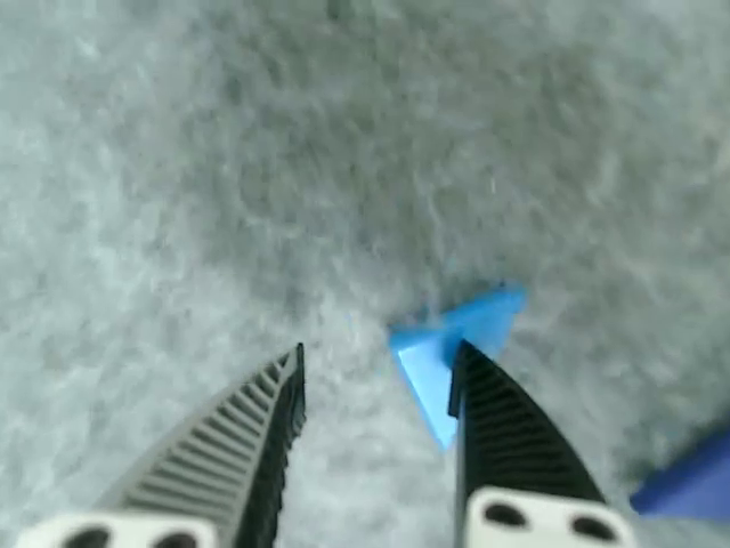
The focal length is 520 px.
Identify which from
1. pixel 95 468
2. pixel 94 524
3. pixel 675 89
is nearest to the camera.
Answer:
pixel 94 524

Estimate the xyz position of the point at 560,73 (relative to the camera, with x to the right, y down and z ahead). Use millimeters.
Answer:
(43, -40, 108)

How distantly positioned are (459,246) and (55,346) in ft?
0.35

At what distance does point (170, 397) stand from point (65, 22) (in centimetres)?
9.4

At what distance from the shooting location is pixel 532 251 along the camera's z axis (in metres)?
0.12

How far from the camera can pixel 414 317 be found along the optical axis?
131mm

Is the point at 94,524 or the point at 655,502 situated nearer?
the point at 94,524

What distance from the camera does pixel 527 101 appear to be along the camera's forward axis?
0.11 m

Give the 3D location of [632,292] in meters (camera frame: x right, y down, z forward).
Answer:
(0.067, 0.006, 0.125)

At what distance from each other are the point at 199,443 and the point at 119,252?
0.06 metres

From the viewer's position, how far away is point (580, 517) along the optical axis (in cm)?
7.2

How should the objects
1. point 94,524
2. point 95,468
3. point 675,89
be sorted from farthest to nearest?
point 95,468
point 675,89
point 94,524

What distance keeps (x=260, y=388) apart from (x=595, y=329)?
0.272ft

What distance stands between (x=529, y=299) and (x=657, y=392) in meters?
0.04

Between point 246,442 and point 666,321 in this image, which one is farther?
point 666,321

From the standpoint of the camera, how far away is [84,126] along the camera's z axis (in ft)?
0.39

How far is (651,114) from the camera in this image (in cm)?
11.0

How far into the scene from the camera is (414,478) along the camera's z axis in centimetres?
15.2

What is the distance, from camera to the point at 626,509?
0.480 feet

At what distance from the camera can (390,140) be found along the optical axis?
0.12 metres

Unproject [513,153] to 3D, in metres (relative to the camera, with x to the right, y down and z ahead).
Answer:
(0.035, -0.025, 0.115)

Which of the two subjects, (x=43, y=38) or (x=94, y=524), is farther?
(x=43, y=38)

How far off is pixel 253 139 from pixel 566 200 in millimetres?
72
